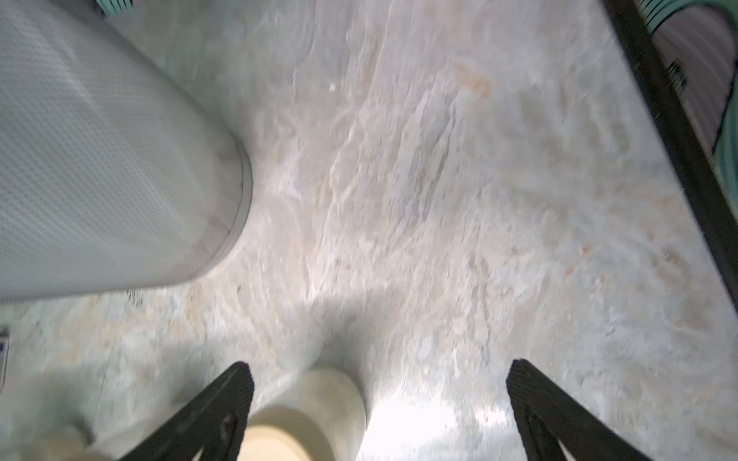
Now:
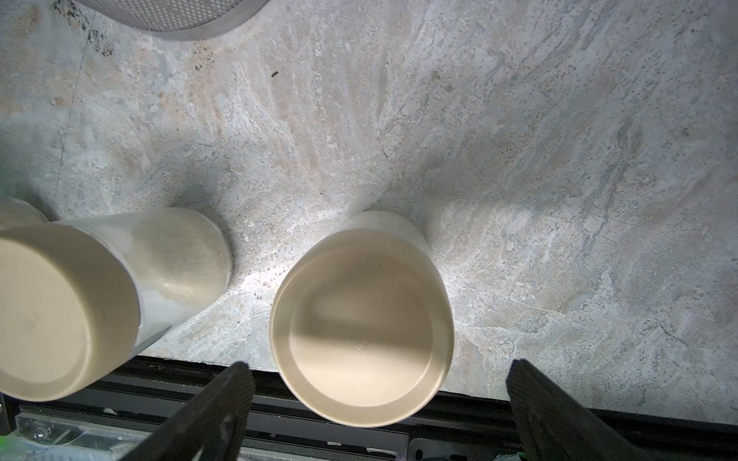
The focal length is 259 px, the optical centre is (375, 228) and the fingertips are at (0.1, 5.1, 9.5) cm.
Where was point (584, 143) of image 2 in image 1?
[449, 277]
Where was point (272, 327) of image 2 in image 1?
out of view
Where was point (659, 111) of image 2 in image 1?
[489, 242]
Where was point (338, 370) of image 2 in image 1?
out of view
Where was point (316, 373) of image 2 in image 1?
out of view
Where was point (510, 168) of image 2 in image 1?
[404, 309]
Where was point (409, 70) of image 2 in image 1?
[321, 263]
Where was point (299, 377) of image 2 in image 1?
out of view
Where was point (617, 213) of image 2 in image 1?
[496, 321]
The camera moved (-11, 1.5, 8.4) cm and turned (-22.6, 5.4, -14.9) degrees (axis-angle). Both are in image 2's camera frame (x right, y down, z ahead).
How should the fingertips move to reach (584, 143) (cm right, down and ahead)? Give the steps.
Match in image 1: (449, 277)
Lens distortion: small
With the camera's turn undone = (449, 277) rotated by (22.6, -5.4, 14.9) degrees = (421, 189)
Parallax in x = 421 - 584 = -163 px
Pixels from centre = 421 - 375 = 46 px
Depth = (focal length × move right - pixels from centre × move ahead) / parallax = (259 × (-11) - 46 × 8.4) / (-163) = (-2849 - 386.4) / (-163) = -3235.4 / (-163) = 19.8 cm
Right of the camera ≈ 15.9 cm
Down from the camera ≈ -6.1 cm
Offset = (right, down, depth) - fingertips = (15.9, -6.1, 19.8) - (0.1, 5.1, 9.5) = (15.8, -11.2, 10.3) cm
Would closing now pinch that exact spot? no
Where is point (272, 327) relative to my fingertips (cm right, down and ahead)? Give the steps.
Match in image 1: out of view, so can't triangulate
Depth ≈ 11.3 cm
Right of the camera ≈ -4.5 cm
Down from the camera ≈ 4.1 cm
Offset = (right, down, depth) - fingertips = (-4.5, 4.1, 11.3) - (0.1, 5.1, 9.5) = (-4.6, -1.0, 1.8) cm
Would closing now pinch that exact spot? no
